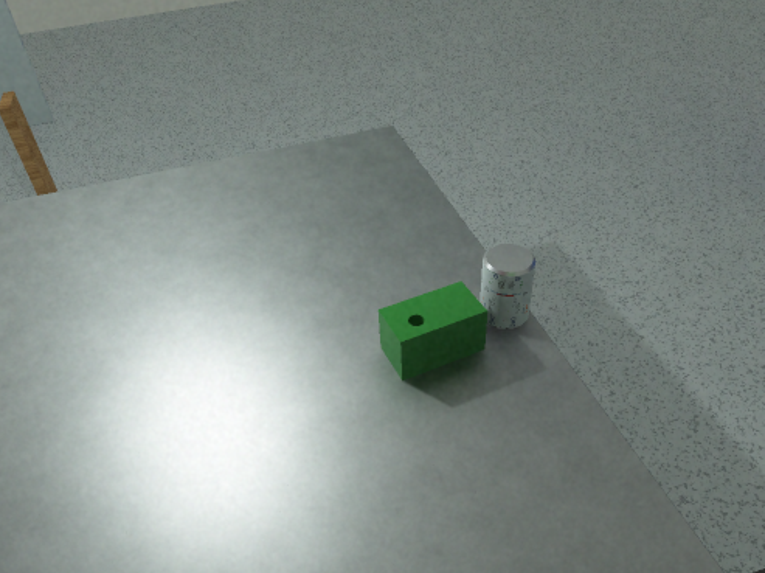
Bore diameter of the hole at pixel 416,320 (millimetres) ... 23
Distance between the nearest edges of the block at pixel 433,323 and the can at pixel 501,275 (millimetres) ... 28
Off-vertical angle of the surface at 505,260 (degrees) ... 90
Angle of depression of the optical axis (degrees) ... 40
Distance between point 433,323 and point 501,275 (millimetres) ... 119
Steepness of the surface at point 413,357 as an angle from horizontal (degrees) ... 90
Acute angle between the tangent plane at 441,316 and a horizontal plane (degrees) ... 0
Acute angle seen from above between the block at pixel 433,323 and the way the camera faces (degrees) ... 68
